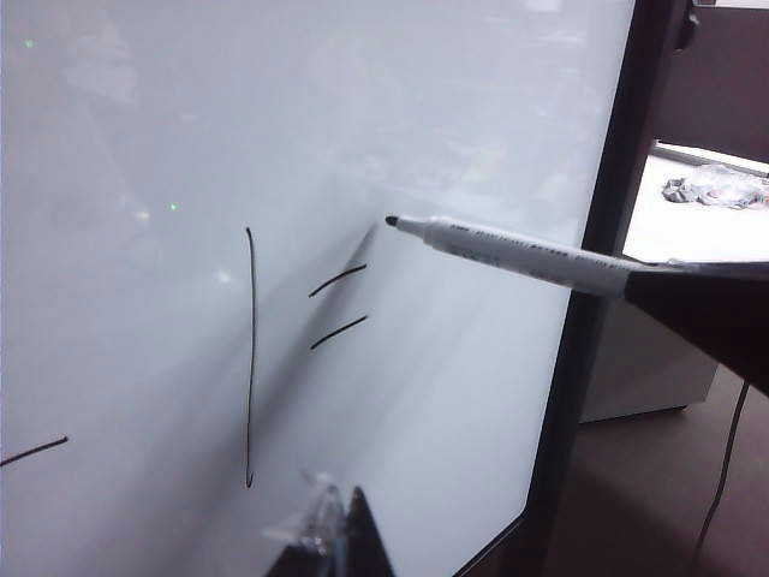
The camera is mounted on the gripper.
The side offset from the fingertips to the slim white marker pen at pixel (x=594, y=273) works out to 3.2 in to the right.
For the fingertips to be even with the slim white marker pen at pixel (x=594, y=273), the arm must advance 4.4 in.
